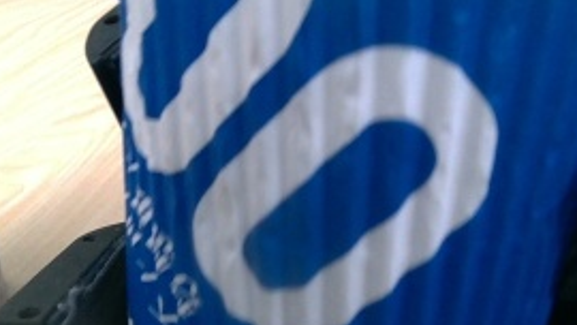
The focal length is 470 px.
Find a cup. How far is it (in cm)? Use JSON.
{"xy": [370, 101], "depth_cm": 4.1}
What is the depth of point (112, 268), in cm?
7.8
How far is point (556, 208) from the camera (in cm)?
4.7
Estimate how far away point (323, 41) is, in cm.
3.9
